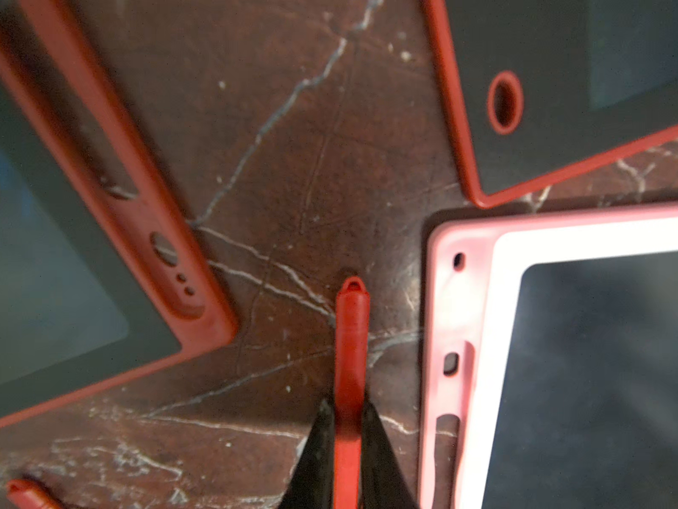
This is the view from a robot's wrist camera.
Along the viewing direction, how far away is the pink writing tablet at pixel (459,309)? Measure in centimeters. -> Its depth is about 7.8 centimeters.
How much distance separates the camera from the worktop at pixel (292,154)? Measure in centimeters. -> I'd say 6.6 centimeters.
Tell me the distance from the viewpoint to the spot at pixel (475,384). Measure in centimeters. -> The camera is 8.8 centimeters from the spot at pixel (475,384).
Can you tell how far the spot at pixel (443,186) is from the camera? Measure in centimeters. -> It's roughly 7.0 centimeters from the lens.
